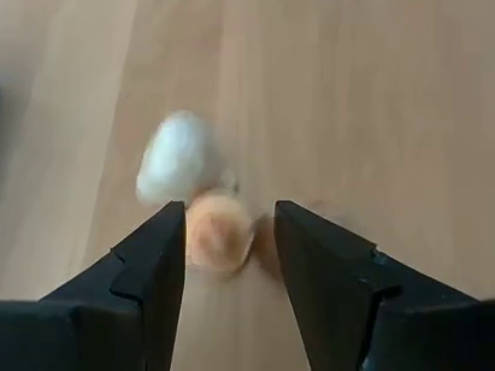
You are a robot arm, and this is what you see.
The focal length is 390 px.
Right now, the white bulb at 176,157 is 3.9 cm from the gripper tips.
